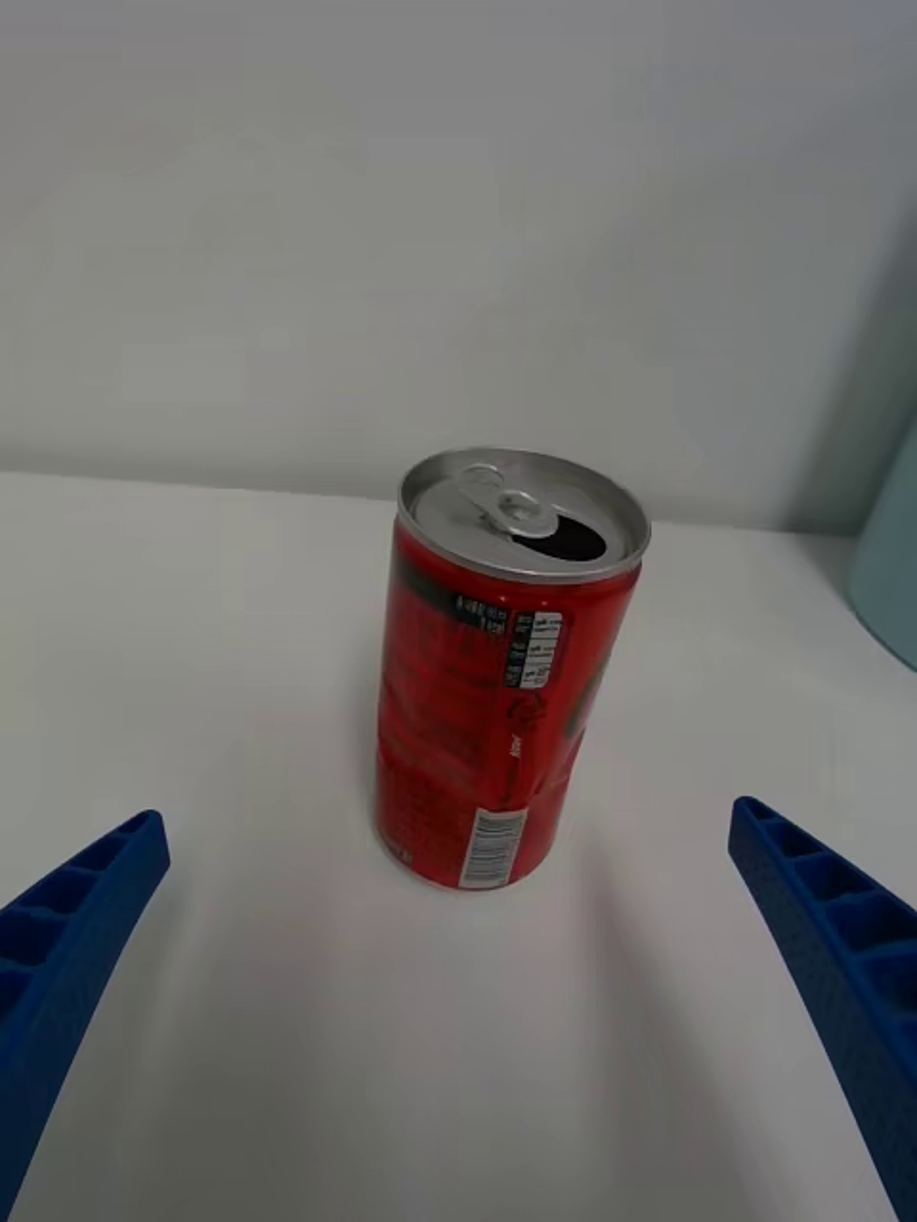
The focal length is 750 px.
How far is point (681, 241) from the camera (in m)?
0.305
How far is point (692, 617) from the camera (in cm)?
31.4
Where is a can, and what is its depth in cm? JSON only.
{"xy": [505, 604], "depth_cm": 13.6}
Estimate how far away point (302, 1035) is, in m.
0.156
